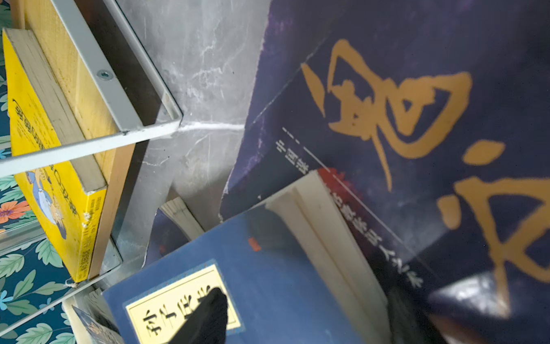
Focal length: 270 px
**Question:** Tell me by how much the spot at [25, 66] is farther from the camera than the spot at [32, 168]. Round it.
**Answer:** 7 centimetres

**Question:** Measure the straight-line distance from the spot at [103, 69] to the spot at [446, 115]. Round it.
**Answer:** 18 centimetres

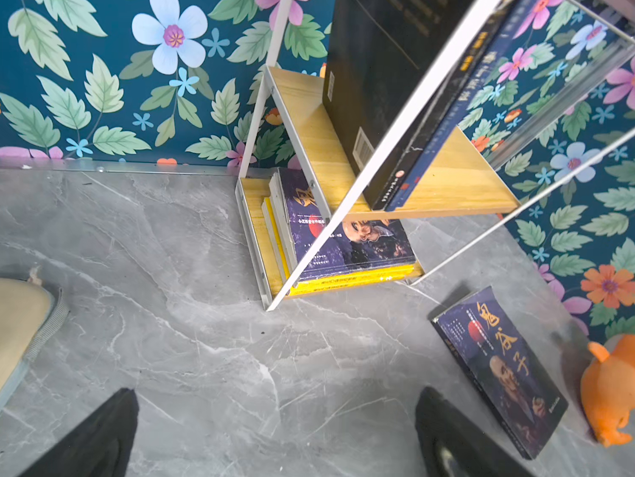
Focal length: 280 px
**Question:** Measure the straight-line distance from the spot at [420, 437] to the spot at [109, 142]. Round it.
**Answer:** 50 centimetres

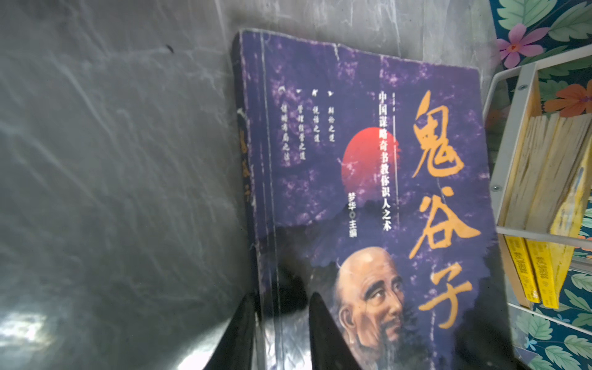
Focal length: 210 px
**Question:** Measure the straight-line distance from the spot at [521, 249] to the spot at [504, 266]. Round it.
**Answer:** 7 centimetres

